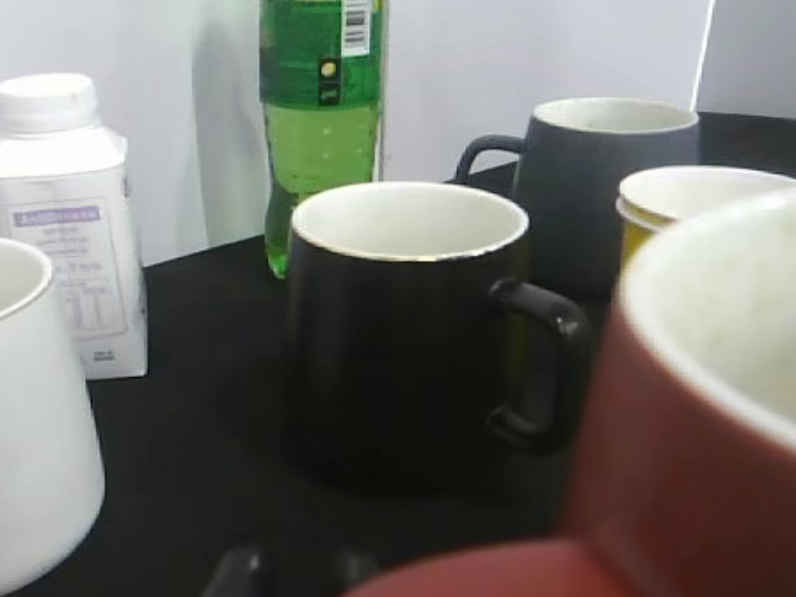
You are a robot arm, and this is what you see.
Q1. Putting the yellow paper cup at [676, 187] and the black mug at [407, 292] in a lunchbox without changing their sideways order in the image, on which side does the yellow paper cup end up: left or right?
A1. right

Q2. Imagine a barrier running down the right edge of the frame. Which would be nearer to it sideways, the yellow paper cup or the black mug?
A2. the yellow paper cup

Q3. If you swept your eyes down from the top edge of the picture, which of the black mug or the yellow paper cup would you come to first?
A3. the yellow paper cup

